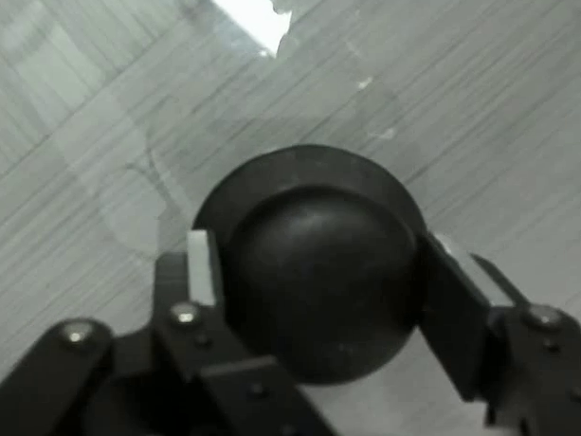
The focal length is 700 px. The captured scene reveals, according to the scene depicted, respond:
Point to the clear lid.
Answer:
(34, 141)

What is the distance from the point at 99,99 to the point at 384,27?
0.274 ft

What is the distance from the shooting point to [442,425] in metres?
0.221

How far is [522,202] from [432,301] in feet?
0.205

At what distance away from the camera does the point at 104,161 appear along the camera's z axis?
199 mm

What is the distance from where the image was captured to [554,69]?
0.676 ft

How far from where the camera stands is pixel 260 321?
6.23 inches

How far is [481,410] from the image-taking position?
0.222 meters

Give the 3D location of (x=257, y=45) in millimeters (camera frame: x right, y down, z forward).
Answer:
(-10, -49, 197)

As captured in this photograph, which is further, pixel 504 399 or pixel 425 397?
pixel 425 397

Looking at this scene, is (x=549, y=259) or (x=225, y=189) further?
(x=549, y=259)

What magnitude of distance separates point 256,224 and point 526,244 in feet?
0.304

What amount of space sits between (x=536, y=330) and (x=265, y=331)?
56 millimetres

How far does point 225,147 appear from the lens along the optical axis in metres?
0.201

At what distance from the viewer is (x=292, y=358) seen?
0.160 m

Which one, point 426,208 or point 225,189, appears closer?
point 225,189

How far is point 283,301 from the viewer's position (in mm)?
158

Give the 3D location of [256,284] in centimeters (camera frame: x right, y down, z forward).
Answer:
(-0.8, 1.5, 15.8)
